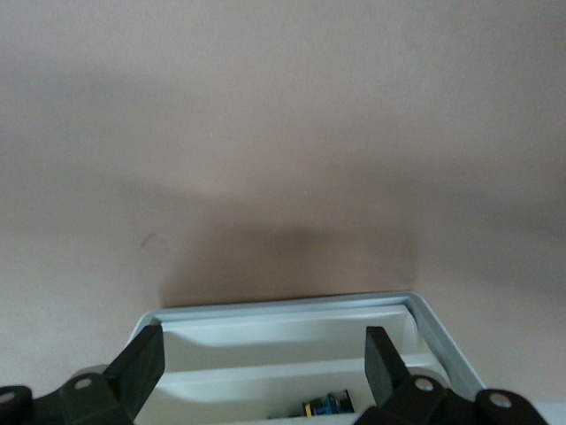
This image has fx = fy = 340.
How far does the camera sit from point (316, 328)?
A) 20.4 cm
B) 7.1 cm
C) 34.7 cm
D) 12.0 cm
C
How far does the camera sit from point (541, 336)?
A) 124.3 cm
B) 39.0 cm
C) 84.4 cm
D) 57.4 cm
B
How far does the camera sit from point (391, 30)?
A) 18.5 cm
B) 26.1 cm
B
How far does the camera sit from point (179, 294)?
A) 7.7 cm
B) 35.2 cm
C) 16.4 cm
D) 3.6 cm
B
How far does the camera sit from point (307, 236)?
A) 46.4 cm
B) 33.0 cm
B
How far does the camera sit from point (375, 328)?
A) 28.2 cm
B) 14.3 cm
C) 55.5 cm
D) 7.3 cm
B
